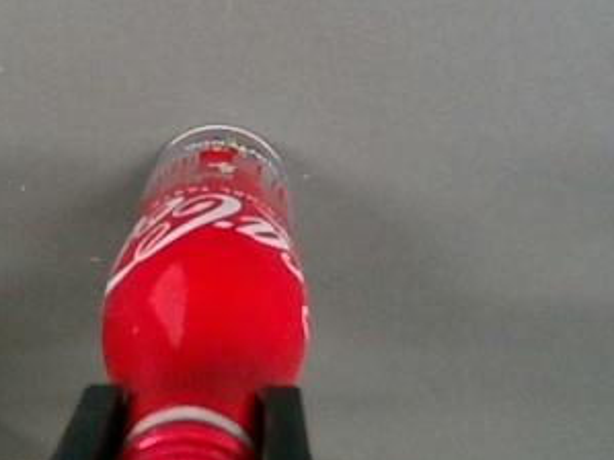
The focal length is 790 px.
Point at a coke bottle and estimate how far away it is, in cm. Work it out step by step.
Location: (200, 284)
Opposite edges: (105, 367), (291, 384)
Size in the image = √((291 - 105)² + (384 - 367)²) = 187 px
Real size ≈ 3.9 cm
Depth = focal length × real size / size in the image = 790 × 3.9 / 187 = 16.5 cm
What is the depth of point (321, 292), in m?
0.314
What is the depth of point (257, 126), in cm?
29.5
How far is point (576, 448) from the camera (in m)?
0.333
